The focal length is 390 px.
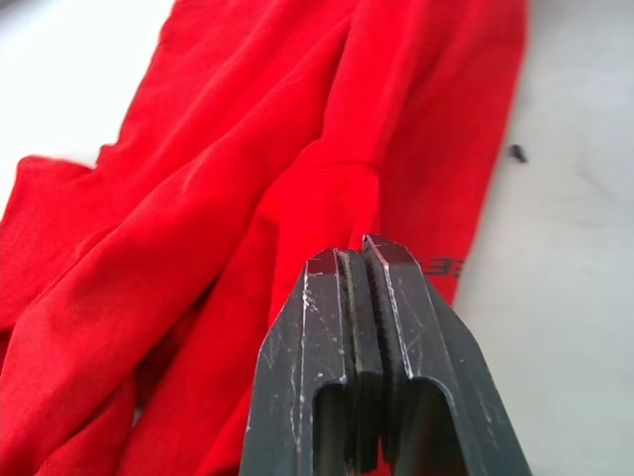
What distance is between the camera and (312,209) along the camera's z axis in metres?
0.113

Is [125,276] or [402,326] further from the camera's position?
[125,276]

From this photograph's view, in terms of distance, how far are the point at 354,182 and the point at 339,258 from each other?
1.44 inches

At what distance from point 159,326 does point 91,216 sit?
65mm

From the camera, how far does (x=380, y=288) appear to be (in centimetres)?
7.0

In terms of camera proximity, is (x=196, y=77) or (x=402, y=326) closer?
(x=402, y=326)

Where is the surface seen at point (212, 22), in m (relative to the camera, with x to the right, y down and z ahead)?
(-0.052, -0.106, 0.191)

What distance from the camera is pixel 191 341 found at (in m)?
0.114

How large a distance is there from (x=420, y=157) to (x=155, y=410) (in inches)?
4.38

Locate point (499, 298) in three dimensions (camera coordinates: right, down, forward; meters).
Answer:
(0.054, 0.018, 0.114)

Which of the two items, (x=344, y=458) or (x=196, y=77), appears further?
(x=196, y=77)

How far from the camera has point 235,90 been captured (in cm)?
15.6

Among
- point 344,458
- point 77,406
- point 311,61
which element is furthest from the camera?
point 311,61

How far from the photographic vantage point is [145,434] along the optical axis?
10.8 centimetres

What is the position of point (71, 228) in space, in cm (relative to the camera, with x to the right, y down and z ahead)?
(-9.5, -0.3, 15.0)

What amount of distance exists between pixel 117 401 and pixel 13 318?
0.164 ft

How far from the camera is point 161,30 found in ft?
0.663

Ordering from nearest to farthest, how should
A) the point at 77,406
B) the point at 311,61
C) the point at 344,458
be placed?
the point at 344,458 < the point at 77,406 < the point at 311,61

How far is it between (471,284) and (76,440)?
0.119 m

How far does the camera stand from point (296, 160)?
0.408 ft

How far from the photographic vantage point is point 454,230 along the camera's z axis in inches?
4.66

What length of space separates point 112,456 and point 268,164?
0.097 metres

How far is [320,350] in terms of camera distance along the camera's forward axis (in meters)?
0.059
